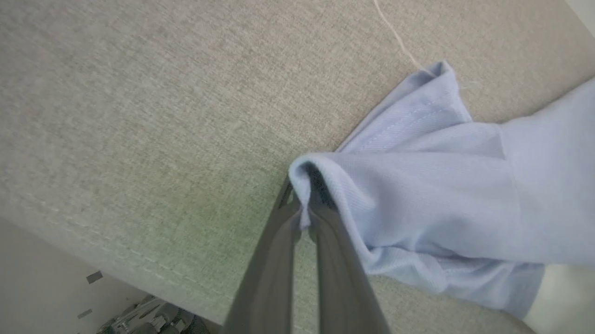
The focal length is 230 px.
camera range to the spot at (261, 95) (centimetres) = 10.6
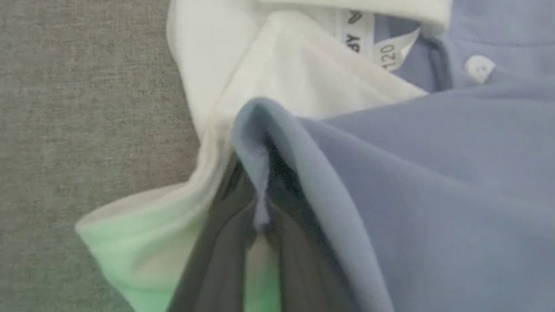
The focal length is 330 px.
camera range to the spot at (146, 158) (centimetres) = 10.0
